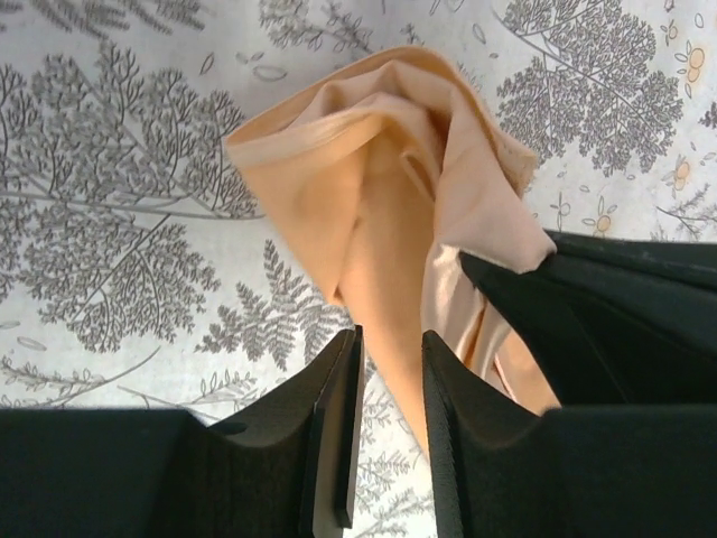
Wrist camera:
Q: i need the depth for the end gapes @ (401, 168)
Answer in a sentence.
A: I'd say 6.4 inches.
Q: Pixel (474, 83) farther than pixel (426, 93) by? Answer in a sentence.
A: That's about 1.9 inches.
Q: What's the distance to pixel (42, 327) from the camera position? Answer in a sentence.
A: The camera is 7.1 inches from pixel (42, 327).
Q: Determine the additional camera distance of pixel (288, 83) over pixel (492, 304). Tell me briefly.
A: By about 1.5 inches.
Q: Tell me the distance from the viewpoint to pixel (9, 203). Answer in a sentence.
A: The camera is 6.4 inches from pixel (9, 203).
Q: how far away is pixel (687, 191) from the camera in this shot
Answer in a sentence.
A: It's 10.6 inches away.
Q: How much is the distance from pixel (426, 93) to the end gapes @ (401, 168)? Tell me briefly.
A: 1.0 inches or so.
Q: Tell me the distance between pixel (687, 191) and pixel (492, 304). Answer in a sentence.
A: I'd say 8.4 inches.
